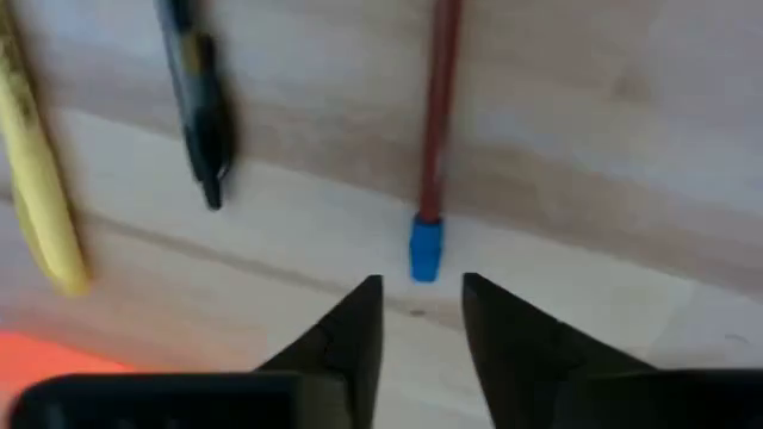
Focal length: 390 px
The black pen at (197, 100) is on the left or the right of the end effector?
left
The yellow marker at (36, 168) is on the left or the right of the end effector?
left
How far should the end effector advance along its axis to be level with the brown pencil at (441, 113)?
2.1 cm
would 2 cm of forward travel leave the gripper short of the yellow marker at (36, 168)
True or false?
true
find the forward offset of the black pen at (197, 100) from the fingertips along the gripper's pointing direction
2.7 cm
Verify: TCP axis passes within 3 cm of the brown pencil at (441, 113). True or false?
false
